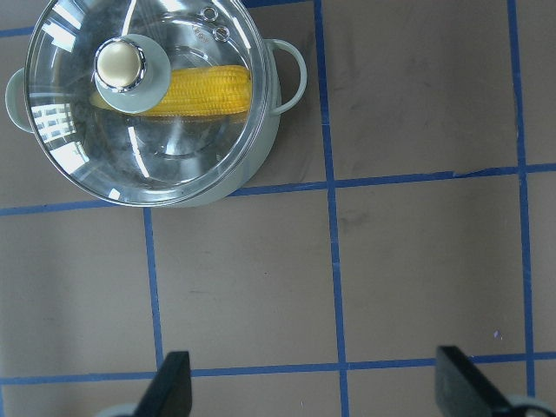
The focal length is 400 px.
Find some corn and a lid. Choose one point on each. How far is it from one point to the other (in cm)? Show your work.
Corn: at (214, 89), depth ~ 42.4 cm
Lid: at (78, 147), depth ~ 41.8 cm
Gap across the image ~ 15.3 cm
Depth gap = 42.4 - 41.8 = 0.6 cm
Distance = sqrt(gap across the image**2 + depth gap**2) = sqrt(15.3**2 + 0.6**2) = 15.3 cm
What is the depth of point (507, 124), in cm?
49.5
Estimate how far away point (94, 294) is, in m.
0.544
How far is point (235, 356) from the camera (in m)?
0.535
